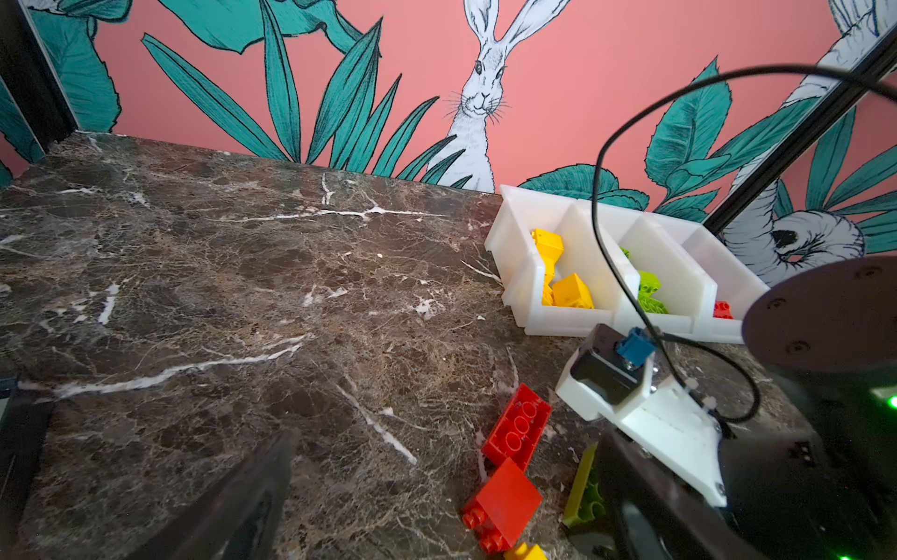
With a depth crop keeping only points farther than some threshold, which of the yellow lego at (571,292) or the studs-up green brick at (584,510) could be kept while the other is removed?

the yellow lego

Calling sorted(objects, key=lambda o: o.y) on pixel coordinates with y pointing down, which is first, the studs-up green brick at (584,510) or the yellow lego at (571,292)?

the yellow lego

